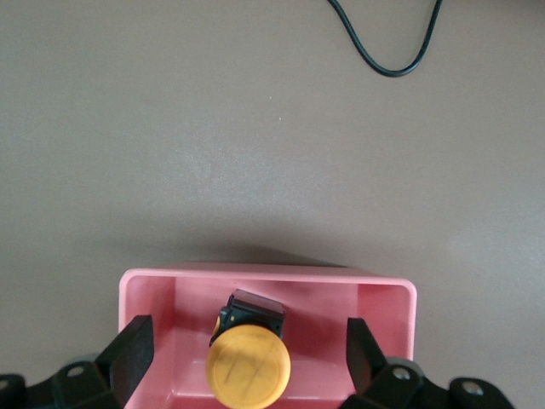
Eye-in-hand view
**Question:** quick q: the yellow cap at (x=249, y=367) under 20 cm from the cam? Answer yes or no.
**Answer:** yes

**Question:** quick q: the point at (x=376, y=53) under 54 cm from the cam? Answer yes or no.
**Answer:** yes

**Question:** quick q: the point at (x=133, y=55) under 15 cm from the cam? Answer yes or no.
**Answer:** no

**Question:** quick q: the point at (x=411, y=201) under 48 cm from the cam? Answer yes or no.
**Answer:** yes

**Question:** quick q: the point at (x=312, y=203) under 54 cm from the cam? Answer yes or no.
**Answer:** yes

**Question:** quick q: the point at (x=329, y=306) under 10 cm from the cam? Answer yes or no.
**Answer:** no

